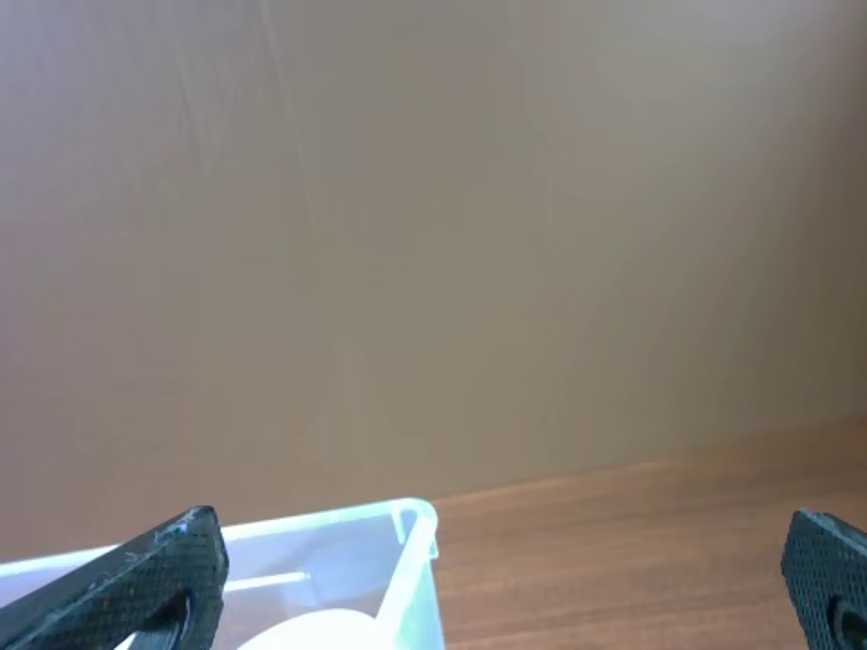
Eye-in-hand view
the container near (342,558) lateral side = Left
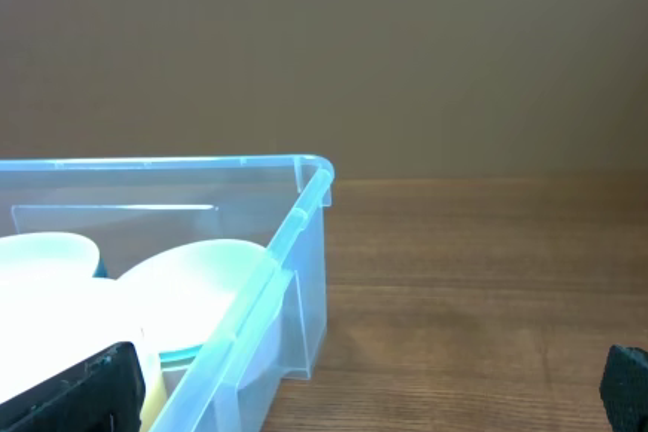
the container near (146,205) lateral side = Left
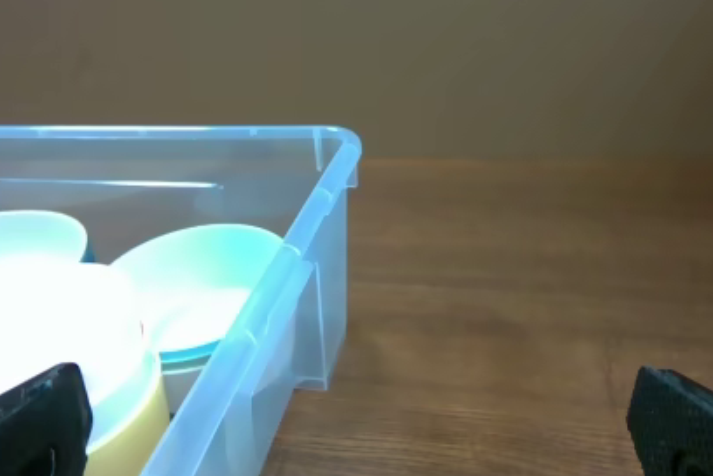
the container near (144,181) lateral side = Left
